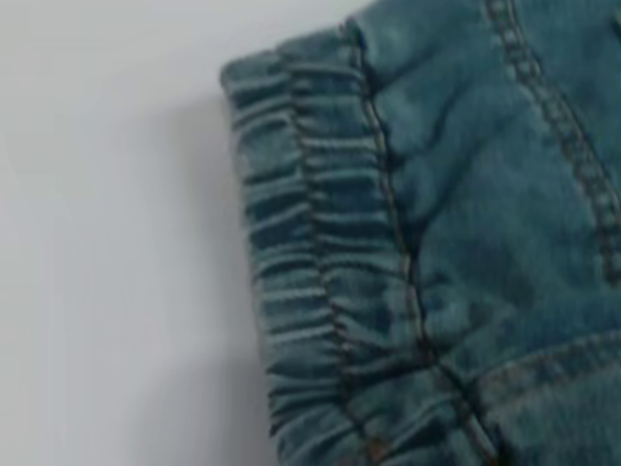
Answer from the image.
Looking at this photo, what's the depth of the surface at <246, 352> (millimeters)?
around 288 millimeters
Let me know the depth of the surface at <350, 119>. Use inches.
around 12.3 inches
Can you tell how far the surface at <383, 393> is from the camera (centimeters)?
around 27.4 centimeters
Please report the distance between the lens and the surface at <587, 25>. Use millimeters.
around 333 millimeters
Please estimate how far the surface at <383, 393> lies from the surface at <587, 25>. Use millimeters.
around 140 millimeters
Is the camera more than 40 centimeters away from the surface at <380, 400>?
no
